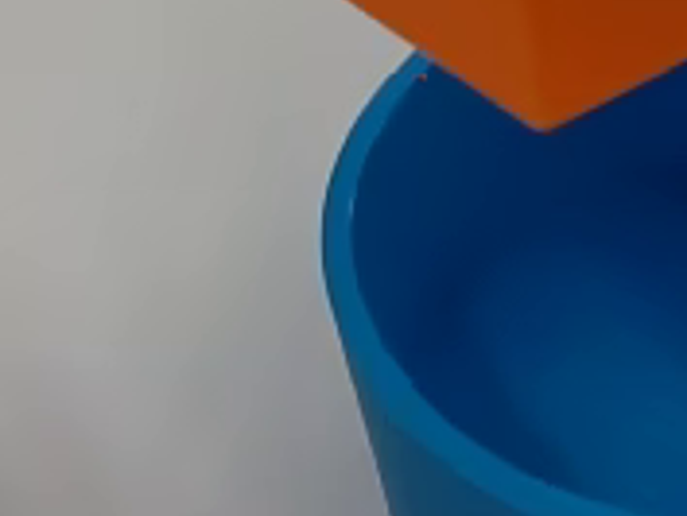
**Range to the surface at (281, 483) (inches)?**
~13.2 in

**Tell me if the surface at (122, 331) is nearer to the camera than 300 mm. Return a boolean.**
false

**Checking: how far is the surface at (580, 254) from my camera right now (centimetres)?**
~35.2 cm

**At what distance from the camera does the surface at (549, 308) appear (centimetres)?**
~35.0 cm

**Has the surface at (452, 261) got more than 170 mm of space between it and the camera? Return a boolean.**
true

